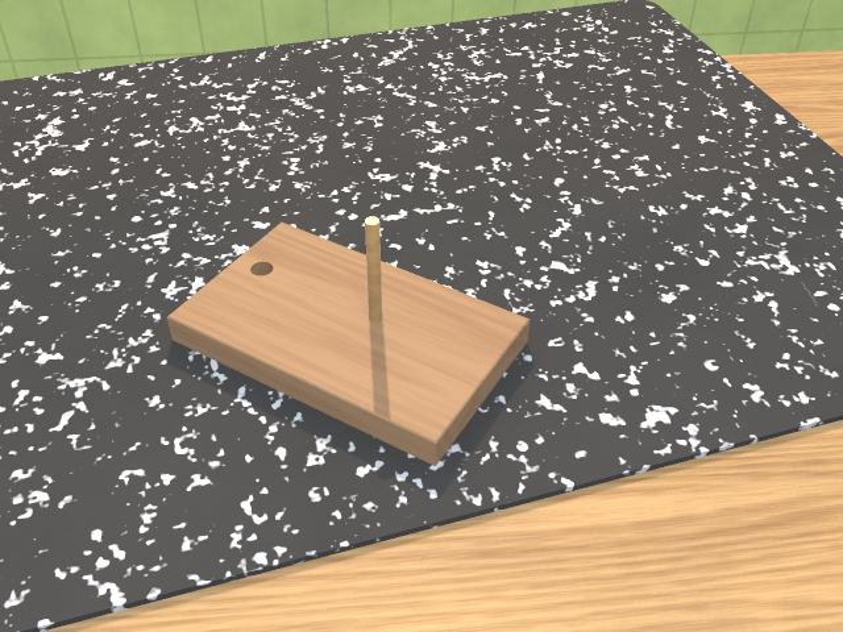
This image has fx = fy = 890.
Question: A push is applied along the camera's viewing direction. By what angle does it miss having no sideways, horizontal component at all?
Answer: Approx. 48°

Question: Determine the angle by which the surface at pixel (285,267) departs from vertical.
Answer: Approx. 90°

